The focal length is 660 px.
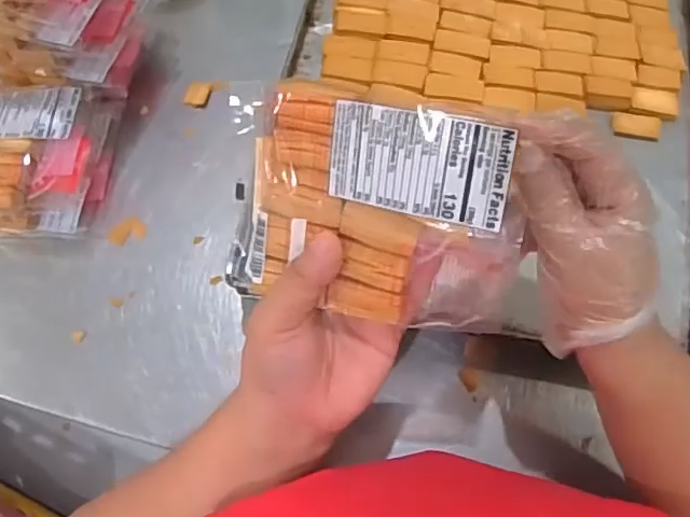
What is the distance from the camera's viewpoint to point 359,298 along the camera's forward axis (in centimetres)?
31.4

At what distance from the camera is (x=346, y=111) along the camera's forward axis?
0.944ft

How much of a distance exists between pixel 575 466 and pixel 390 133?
0.919 feet

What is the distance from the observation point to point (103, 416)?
453 millimetres

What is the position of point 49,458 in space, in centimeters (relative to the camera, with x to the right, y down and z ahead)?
(-64.2, 42.5, 128.6)

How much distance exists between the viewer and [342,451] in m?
0.46

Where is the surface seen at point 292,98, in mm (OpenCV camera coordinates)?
(-23, -73, 293)

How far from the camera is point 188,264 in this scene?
48.7cm

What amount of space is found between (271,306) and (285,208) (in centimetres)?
4.7

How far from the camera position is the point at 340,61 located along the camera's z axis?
0.47 metres

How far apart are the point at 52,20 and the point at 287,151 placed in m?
0.23

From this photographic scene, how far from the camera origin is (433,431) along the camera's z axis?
0.44 meters

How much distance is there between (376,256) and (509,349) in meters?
0.19

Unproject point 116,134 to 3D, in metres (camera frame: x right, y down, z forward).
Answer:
(-0.182, -0.101, 0.501)

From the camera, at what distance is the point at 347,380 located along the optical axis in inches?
12.88

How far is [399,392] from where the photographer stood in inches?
18.04
